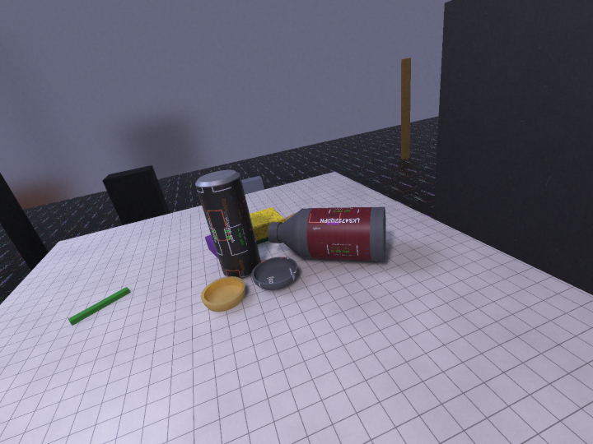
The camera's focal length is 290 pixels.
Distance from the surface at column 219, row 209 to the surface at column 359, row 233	6 in
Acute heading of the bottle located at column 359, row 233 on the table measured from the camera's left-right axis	17 deg
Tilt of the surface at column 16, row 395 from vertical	90 deg
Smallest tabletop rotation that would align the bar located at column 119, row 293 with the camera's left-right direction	50 deg
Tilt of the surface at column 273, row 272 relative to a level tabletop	0 deg
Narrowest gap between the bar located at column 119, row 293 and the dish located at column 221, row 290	5 in
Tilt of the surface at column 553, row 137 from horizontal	90 deg
